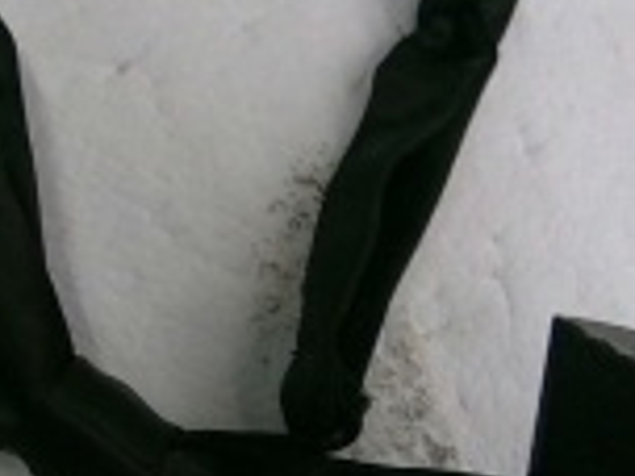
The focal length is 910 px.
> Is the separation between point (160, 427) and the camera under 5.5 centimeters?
no
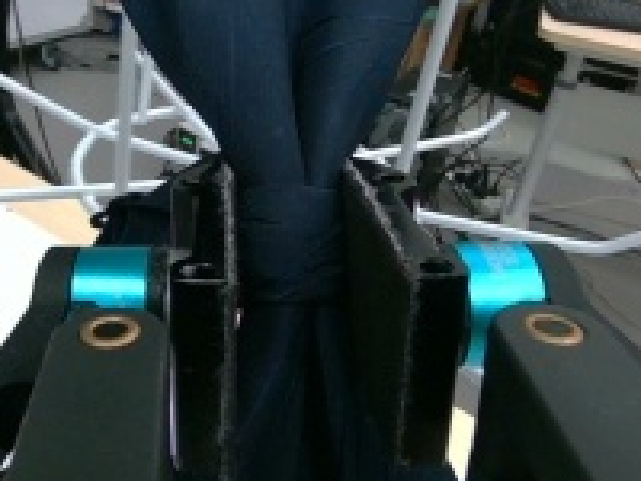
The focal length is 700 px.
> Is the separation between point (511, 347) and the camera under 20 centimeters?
yes
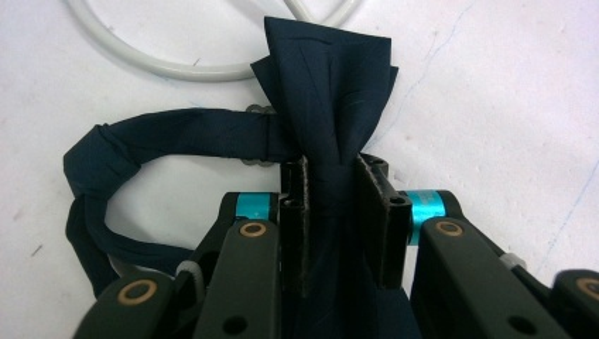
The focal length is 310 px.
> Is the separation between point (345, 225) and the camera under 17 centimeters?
yes
